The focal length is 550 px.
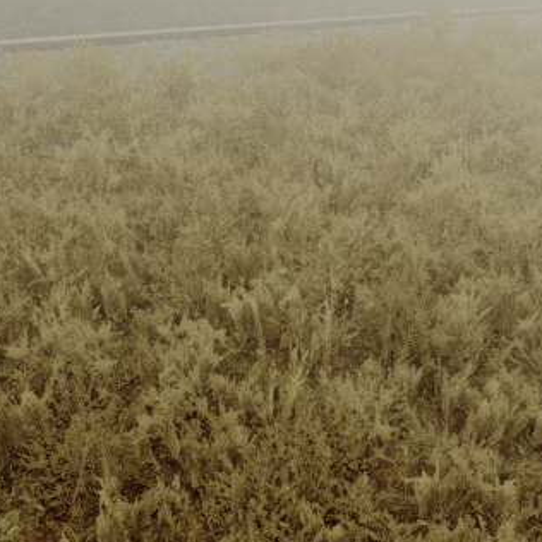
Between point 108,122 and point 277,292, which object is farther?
point 108,122

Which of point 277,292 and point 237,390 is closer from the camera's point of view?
point 237,390

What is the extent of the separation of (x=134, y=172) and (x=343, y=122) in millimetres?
2456

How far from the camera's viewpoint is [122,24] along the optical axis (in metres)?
9.43

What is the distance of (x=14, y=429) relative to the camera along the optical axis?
2.90m

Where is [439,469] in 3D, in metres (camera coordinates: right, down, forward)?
(0.80, 0.91, 2.61)

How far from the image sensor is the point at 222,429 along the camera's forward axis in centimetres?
289

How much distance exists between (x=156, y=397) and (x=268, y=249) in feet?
5.05

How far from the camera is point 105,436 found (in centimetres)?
266

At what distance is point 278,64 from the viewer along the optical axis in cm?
816

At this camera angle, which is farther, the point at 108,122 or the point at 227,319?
the point at 108,122

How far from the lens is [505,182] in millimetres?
5408

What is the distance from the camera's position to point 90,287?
3875mm

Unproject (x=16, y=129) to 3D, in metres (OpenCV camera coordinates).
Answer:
(-2.18, -1.25, 4.87)

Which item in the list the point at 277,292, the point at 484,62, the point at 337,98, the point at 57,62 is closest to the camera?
the point at 277,292

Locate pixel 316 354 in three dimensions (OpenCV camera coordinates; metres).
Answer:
(0.30, 0.50, 3.47)

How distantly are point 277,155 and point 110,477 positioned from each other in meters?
3.00

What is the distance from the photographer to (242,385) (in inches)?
121

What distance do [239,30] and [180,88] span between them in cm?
357

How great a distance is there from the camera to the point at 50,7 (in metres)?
9.98

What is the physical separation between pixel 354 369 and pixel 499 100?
4.59 m

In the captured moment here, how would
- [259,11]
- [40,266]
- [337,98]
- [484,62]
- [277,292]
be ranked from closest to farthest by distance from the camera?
[277,292], [40,266], [337,98], [484,62], [259,11]

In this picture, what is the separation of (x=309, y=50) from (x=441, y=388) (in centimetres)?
623
